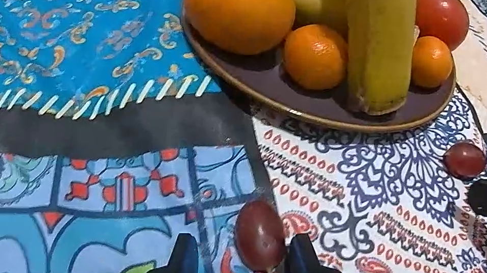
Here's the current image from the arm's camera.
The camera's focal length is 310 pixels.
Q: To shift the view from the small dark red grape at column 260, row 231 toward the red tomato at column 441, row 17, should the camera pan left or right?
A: right
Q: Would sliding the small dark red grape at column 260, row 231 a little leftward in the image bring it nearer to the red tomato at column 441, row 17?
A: no
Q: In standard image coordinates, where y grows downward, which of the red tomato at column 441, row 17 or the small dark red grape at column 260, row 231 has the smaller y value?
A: the red tomato
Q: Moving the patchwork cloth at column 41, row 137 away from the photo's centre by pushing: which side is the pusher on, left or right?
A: right
